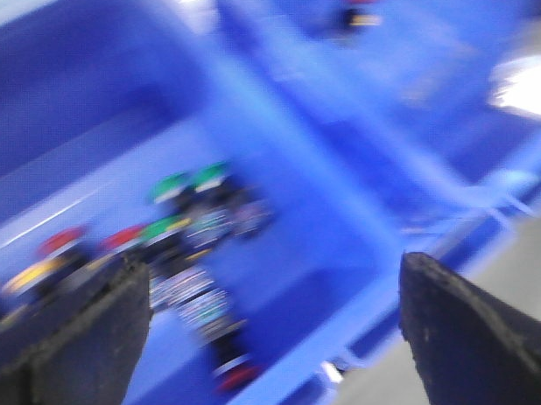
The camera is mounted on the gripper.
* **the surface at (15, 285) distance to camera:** 371mm
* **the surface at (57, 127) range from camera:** 417mm
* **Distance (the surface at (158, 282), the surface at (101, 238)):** 80mm
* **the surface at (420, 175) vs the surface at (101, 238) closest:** The surface at (420, 175)
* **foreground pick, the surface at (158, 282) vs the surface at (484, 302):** The surface at (484, 302)
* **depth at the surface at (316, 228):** 360mm
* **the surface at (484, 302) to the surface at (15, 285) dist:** 388mm
